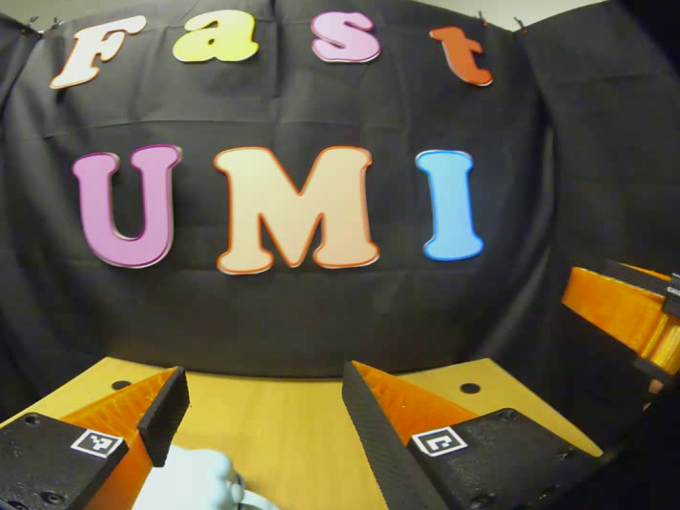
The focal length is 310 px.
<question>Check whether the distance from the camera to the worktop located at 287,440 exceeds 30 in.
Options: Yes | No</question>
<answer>No</answer>
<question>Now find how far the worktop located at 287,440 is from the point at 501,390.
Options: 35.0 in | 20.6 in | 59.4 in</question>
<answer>20.6 in</answer>
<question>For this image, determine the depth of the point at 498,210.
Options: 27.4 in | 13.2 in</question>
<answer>27.4 in</answer>
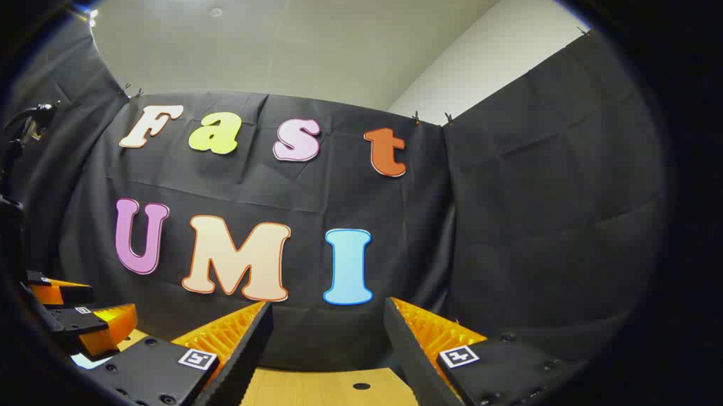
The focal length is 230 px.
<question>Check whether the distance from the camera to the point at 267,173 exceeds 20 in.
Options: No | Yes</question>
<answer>Yes</answer>
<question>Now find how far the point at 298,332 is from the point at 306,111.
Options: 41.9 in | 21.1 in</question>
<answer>41.9 in</answer>
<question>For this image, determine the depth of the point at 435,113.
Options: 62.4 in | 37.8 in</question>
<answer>62.4 in</answer>
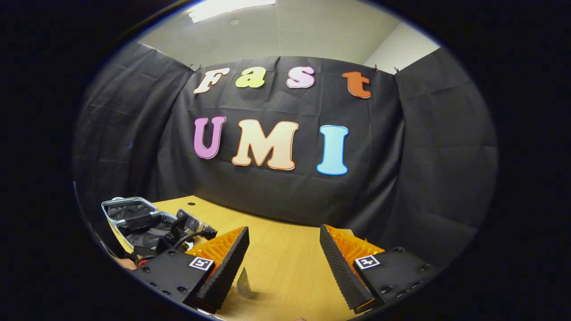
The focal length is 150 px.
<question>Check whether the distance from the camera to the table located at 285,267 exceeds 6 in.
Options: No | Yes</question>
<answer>Yes</answer>
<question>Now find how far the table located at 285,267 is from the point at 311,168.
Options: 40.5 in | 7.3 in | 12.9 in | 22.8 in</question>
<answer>22.8 in</answer>
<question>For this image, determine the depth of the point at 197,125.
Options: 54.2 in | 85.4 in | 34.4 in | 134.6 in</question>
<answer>34.4 in</answer>
